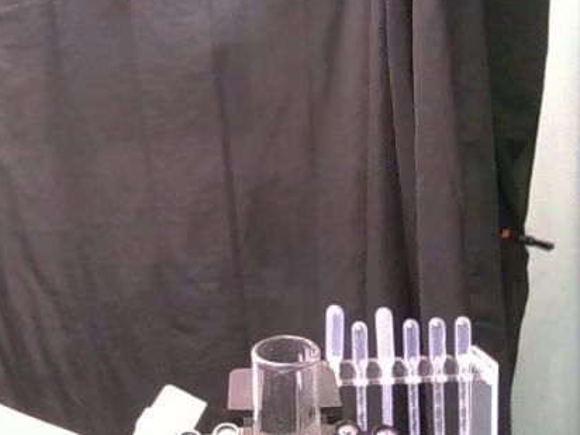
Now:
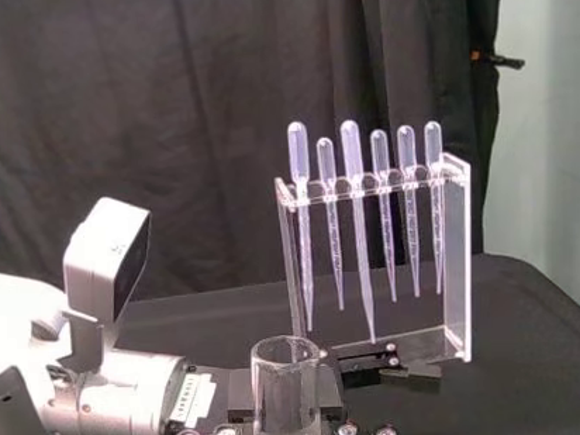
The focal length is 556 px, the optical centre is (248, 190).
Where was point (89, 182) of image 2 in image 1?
[117, 312]
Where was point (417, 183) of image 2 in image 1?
[445, 377]
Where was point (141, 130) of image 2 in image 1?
[177, 268]
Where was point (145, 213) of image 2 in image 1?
[203, 405]
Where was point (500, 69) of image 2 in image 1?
[530, 249]
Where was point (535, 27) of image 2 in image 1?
[564, 211]
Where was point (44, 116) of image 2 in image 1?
[87, 243]
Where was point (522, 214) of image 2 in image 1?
[553, 396]
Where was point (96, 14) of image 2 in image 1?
[151, 158]
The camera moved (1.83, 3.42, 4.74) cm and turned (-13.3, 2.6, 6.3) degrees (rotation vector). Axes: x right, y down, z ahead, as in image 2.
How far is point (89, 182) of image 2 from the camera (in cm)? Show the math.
Match in image 1: (117, 312)
Lens distortion: small
Without the rotation = (117, 312) rotated by (13.3, -2.6, -6.3) degrees = (101, 197)
Parallax in y = 197 - 182 = 15 px
Pixels from centre = 197 - 190 = 7 px
Depth = (focal length * move down - pixels from centre * move ahead) / parallax = (556 * 3.42 - 7 * 4.74) / 15 = (1901.52 - 33.18) / 15 = 1868.34 / 15 = 124.6 cm
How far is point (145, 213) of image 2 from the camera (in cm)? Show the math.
Match in image 1: (203, 405)
Lens distortion: small
Without the rotation = (203, 405) rotated by (13.3, -2.6, -6.3) degrees = (197, 272)
Parallax in y = 272 - 213 = 59 px
Pixels from centre = 272 - 190 = 82 px
Depth = (focal length * move down - pixels from centre * move ahead) / parallax = (556 * 3.42 - 82 * 4.74) / 59 = (1901.52 - 388.68) / 59 = 1512.84 / 59 = 25.6 cm
